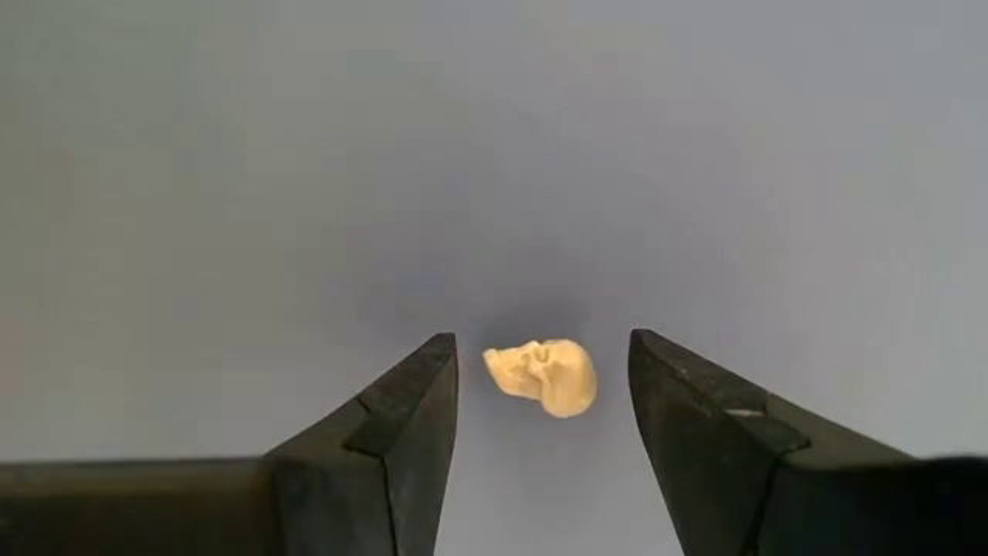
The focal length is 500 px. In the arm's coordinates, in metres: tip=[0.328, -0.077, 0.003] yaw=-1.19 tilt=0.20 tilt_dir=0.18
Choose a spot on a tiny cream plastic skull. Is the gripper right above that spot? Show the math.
Tiny cream plastic skull: at (541, 371)
Spot straight below the gripper: (539, 364)
Gap right in the image ≈ 0.000 m
Gap up in the image ≈ 0.000 m
Image right, in the arm's axes = (cos(yaw), sin(yaw)) = (cos(-1.19), sin(-1.19)) = (0.372, -0.928)
Image up, in the arm's axes = (-sin(yaw), cos(yaw)) = (0.928, 0.372)
Move = gap right * image right + gap up * image up = 0.000 * (0.372, -0.928) + 0.000 * (0.928, 0.372) = (0.000, 0.000) m
Goal = tip + move = (0.328, -0.077) + (0.000, 0.000) = (0.328, -0.077) m
Distance to move = sqrt(0.000^2 + 0.000^2) = 0.000 m
Lined up (within 0.02 m)? 0.000 < 0.02, so yes
